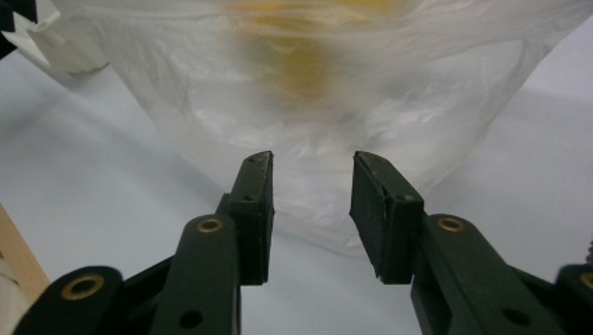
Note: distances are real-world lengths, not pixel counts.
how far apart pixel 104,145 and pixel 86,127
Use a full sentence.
The vector from pixel 104,145 to pixel 86,127 has a length of 0.054 meters.

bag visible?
Yes.

